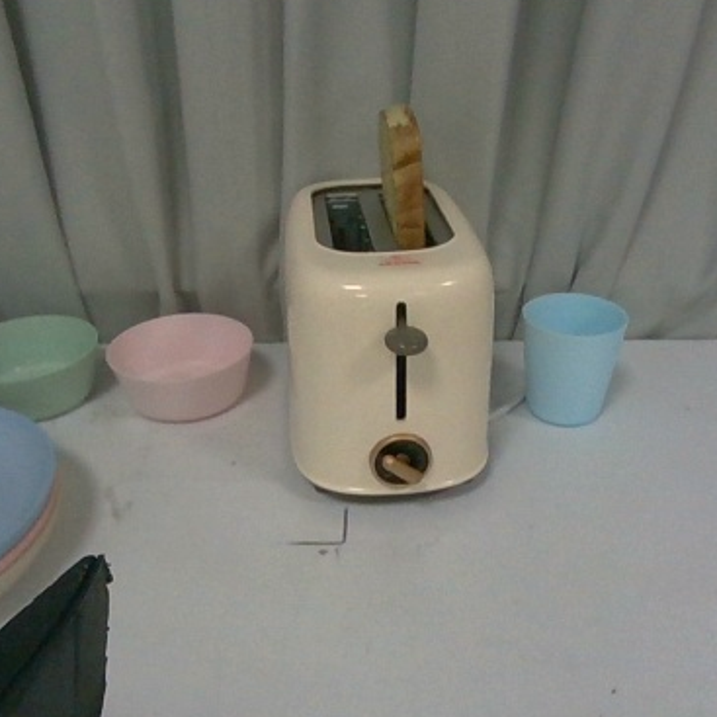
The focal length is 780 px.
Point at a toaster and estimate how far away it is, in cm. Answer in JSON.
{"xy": [389, 327], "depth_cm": 44.7}
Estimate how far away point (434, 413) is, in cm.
47.6
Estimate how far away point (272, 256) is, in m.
0.662
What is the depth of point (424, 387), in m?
0.466
